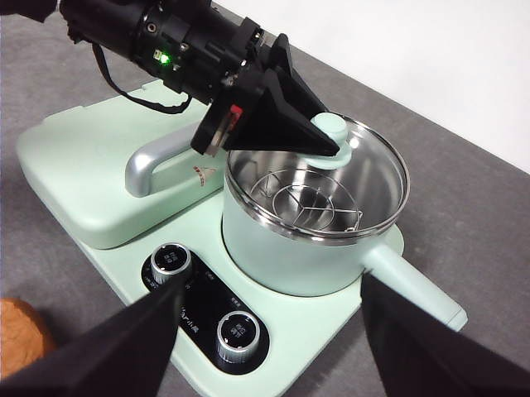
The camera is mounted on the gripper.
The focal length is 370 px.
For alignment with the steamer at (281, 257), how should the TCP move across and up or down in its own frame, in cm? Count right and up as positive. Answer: [0.8, -7.9]
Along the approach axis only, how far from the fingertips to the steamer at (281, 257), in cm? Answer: 15.4
